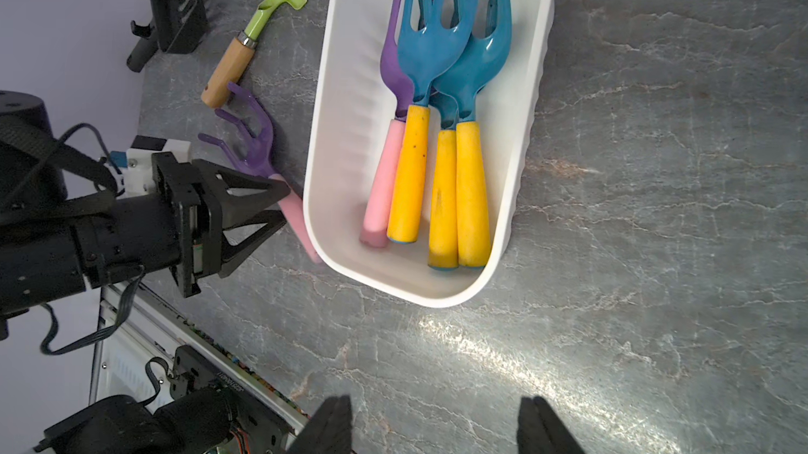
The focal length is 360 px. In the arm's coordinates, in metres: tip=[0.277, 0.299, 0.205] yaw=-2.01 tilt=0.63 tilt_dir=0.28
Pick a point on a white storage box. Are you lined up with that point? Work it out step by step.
White storage box: at (354, 111)
Going straight down, the gripper lands at: (545, 288)
Gap right in the picture ≈ -0.151 m
Gap up in the picture ≈ 0.130 m
Picture right, in the arm's axes = (cos(yaw), sin(yaw)) = (cos(-2.01), sin(-2.01)) = (-0.425, -0.905)
Picture up, in the arm's axes = (-sin(yaw), cos(yaw)) = (0.905, -0.425)
Move = gap right × picture right + gap up × picture up = -0.151 × (-0.425, -0.905) + 0.130 × (0.905, -0.425) = (0.182, 0.081) m
Target = tip + move = (0.277, 0.299) + (0.182, 0.081) = (0.459, 0.380) m
Distance to move = √(0.182² + 0.081²) = 0.199 m
Lined up (within 0.02 m)? 0.199 ≥ 0.02, so no
